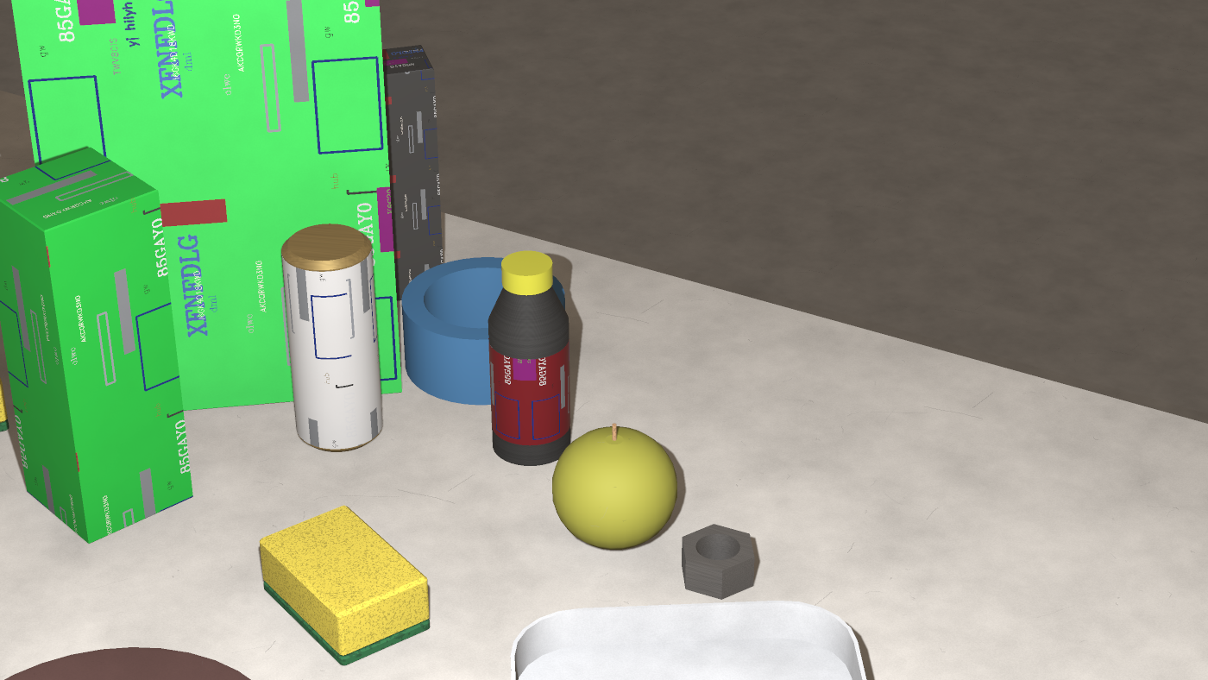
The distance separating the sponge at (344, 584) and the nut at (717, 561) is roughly 0.21m.
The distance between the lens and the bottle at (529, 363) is 1.45m.
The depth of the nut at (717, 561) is 1.37m.
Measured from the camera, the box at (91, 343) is 1.36m away.
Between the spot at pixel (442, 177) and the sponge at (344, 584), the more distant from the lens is the spot at pixel (442, 177).
